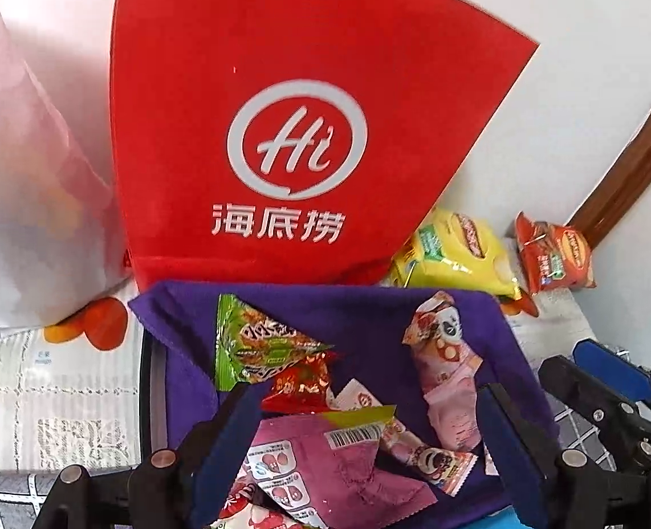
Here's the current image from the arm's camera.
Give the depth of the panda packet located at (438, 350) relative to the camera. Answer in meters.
About 0.263 meters.
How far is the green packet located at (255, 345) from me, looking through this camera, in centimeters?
About 20.9 centimeters.
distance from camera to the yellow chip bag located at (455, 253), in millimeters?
About 363 millimeters.
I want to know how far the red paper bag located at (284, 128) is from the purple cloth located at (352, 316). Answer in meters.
About 0.175 meters.
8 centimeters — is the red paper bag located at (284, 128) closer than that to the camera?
No.
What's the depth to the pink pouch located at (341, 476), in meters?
About 0.171 meters.
